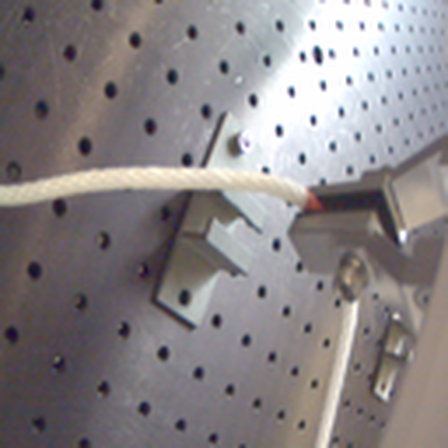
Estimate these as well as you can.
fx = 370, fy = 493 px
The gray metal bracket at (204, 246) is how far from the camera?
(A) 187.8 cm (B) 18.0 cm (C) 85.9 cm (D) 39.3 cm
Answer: (B) 18.0 cm
